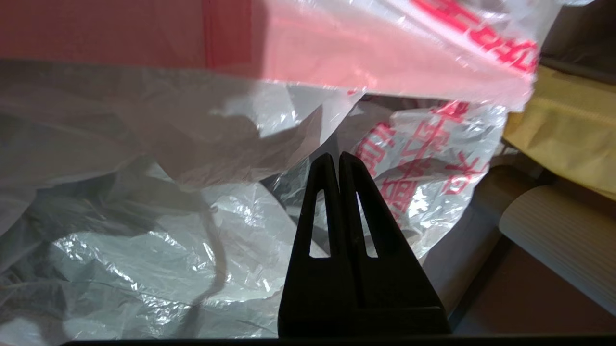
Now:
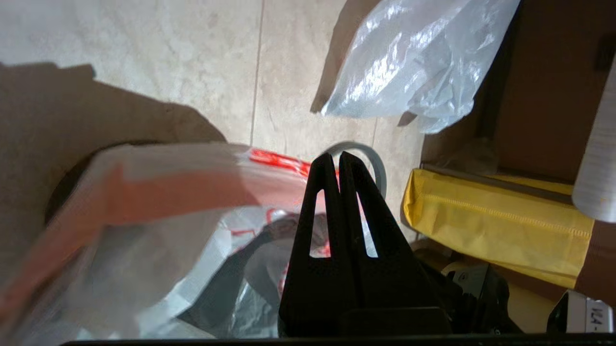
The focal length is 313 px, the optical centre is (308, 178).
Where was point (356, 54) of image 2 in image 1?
out of view
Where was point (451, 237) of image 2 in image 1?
[553, 154]
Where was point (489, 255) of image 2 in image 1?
[600, 183]
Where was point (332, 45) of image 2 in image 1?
out of view
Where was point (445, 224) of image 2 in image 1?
[550, 138]
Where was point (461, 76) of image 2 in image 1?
out of view
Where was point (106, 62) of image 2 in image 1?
out of view
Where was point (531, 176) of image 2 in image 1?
out of view
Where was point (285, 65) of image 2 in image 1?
out of view
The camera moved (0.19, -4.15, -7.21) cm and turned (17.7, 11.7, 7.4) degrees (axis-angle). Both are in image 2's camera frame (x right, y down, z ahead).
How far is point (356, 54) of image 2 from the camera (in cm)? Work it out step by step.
Same point in image 1: out of view, so can't triangulate
Depth by eye ~ 51.1 cm
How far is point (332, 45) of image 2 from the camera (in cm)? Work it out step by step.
Same point in image 1: out of view, so can't triangulate
Depth by eye ~ 54.0 cm
